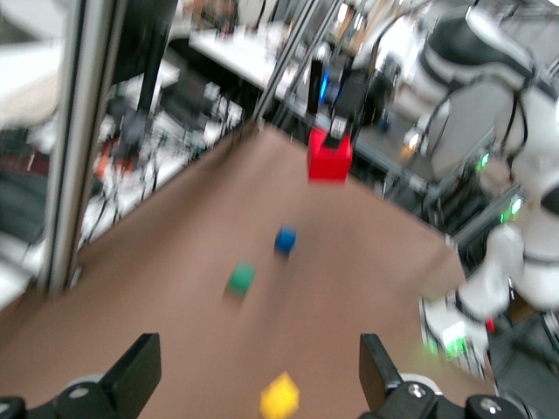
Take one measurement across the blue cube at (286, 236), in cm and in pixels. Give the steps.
Real size ≈ 8.5 cm
Edges: (279, 252), (291, 227)
Size in pixels = √((291 − 279)² + (252 − 227)²) = 28 px
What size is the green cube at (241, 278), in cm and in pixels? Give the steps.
Real size ≈ 8.5 cm
Edges: (235, 292), (249, 264)
Size in pixels = √((249 − 235)² + (292 − 264)²) = 31 px
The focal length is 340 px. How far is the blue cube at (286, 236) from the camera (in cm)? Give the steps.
Depth = focal length × real size / size in pixels = 340 × 8.5 / 28 = 103.2 cm
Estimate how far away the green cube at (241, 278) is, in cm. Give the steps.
Depth = focal length × real size / size in pixels = 340 × 8.5 / 31 = 93.2 cm
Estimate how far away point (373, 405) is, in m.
0.115
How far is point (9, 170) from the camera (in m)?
0.754
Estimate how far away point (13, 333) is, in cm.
56.5
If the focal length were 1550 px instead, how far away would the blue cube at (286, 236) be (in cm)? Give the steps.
Depth = focal length × real size / size in pixels = 1550 × 8.5 / 28 = 470.5 cm
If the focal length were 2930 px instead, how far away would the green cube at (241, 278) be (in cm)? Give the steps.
Depth = focal length × real size / size in pixels = 2930 × 8.5 / 31 = 803.4 cm
